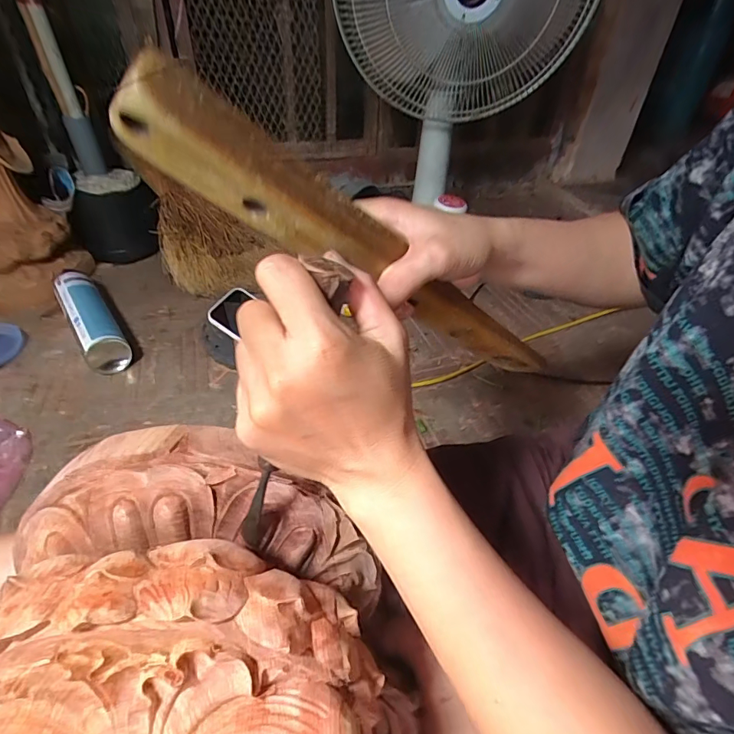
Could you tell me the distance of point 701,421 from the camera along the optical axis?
8.80 inches

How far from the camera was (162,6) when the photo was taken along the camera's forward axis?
3.004ft

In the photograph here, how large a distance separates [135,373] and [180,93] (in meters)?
0.620

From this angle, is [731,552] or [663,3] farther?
[663,3]

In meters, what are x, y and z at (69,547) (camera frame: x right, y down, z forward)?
(-0.183, 0.111, 0.273)

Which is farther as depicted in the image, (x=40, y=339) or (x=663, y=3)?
(x=663, y=3)

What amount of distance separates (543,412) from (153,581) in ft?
1.980

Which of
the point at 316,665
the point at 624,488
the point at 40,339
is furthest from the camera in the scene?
the point at 40,339

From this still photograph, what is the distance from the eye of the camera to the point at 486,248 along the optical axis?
0.278m

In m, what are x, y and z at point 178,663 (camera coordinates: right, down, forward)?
(-0.089, 0.140, 0.208)

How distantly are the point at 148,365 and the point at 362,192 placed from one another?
2.560 feet

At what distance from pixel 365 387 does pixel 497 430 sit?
50.3 cm

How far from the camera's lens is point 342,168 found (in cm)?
117.9

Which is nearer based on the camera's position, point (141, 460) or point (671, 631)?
point (671, 631)

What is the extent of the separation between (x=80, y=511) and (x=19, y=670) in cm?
8.2

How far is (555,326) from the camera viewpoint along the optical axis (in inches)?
33.10

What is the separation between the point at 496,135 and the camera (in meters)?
1.232

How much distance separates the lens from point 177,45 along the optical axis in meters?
0.940

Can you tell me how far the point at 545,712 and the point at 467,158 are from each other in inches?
50.85

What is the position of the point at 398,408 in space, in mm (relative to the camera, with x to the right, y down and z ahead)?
(15, 20, 210)

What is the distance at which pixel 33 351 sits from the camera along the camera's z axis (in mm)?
749

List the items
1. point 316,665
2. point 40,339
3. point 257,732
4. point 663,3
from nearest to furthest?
point 257,732 < point 316,665 < point 40,339 < point 663,3

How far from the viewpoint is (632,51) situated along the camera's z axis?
132.1 centimetres
